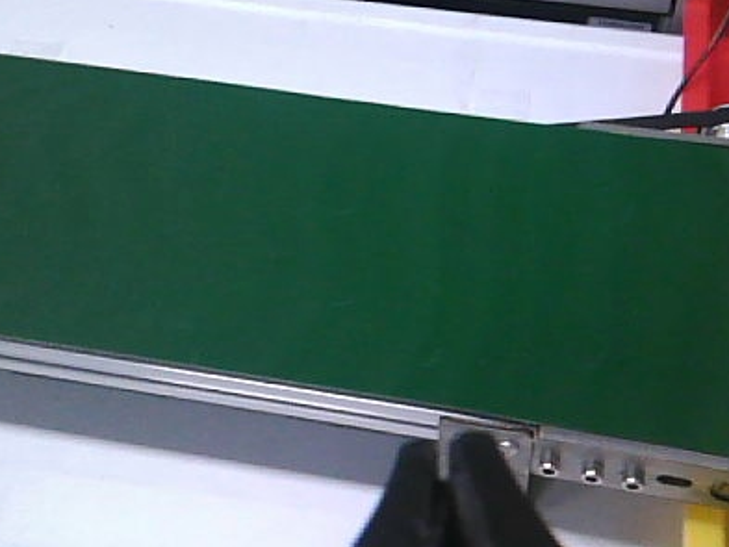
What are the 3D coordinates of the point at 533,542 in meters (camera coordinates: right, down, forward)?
(0.016, 0.025, 0.085)

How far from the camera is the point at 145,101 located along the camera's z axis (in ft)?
1.374

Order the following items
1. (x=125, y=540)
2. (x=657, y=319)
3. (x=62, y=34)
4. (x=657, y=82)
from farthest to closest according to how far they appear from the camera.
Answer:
(x=62, y=34)
(x=657, y=82)
(x=125, y=540)
(x=657, y=319)

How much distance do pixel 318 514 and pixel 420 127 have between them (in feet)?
0.553

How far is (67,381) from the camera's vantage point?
1.144 ft

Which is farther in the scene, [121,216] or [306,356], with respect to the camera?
[121,216]

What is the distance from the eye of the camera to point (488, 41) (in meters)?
0.543

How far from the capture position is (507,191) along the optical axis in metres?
0.372

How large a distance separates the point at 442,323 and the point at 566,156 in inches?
3.96

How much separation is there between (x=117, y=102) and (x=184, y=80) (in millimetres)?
31

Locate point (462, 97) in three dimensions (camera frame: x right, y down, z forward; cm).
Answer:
(5.6, -10.0, 51.4)

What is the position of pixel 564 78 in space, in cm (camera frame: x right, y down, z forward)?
(11.5, -11.2, 51.8)

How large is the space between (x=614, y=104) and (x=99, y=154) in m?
0.276

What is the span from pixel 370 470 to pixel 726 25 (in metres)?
0.304

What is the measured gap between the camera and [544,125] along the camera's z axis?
0.394 m

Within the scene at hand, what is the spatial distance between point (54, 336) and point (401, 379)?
0.415 ft

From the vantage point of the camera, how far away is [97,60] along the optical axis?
21.73 inches

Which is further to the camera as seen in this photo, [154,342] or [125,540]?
[125,540]

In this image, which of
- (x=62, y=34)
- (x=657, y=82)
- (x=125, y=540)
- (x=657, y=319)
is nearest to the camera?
(x=657, y=319)

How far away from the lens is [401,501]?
0.094m

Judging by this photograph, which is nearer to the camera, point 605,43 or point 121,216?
point 121,216

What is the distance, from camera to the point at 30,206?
38.3cm

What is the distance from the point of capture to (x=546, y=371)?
1.046ft
